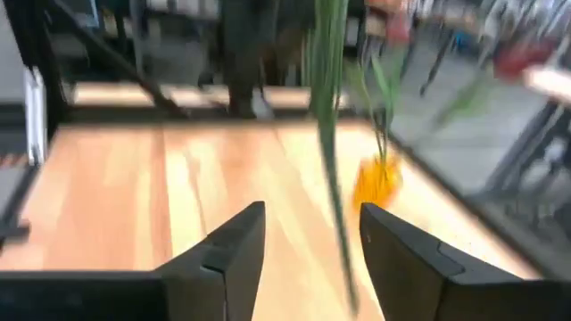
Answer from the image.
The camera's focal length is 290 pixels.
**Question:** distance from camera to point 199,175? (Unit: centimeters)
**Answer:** approximately 50.7 cm

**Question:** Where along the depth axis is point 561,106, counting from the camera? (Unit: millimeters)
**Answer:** approximately 1785 mm

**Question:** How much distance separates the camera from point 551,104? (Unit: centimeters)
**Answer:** approximately 180.4 cm

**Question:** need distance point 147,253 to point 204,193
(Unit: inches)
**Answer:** approximately 5.3 in

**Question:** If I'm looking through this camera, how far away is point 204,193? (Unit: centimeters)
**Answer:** approximately 47.5 cm

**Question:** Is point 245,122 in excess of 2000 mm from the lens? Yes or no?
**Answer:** no

